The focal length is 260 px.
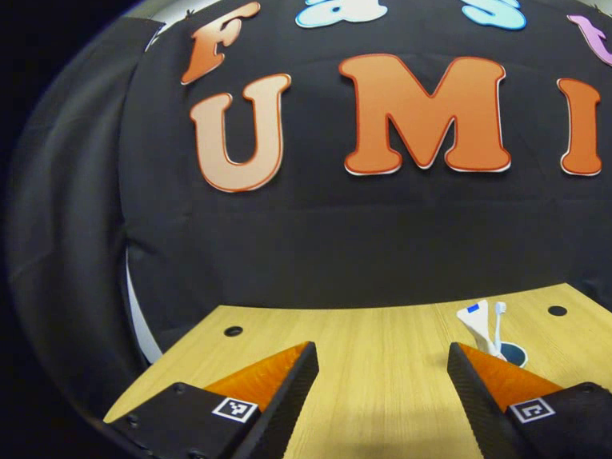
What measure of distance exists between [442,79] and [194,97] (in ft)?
1.786

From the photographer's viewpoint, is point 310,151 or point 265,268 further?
point 265,268

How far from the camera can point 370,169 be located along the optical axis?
1.432ft

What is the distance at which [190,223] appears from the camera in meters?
0.600

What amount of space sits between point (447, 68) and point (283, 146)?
0.363 m

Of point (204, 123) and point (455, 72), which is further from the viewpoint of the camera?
point (204, 123)

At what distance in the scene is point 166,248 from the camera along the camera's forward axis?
25.37 inches

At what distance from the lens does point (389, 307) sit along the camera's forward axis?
0.526m

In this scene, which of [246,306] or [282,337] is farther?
[246,306]

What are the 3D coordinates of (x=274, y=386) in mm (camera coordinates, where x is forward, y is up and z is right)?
(88, -72, -19)

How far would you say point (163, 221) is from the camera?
2.038 feet

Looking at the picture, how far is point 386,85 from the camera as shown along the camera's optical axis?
0.384 metres

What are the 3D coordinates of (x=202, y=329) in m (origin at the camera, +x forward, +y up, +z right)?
(0.550, -0.262, -0.273)

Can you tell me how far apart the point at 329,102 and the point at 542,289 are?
0.682 metres

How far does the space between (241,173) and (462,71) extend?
495 millimetres

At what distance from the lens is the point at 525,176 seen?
0.349m

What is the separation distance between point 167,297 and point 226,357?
0.372m

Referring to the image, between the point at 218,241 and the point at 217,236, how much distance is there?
0.016 metres

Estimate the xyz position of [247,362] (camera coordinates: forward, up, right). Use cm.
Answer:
(40.4, -26.7, -12.5)

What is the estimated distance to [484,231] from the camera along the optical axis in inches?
16.40

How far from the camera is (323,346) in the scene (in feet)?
1.392
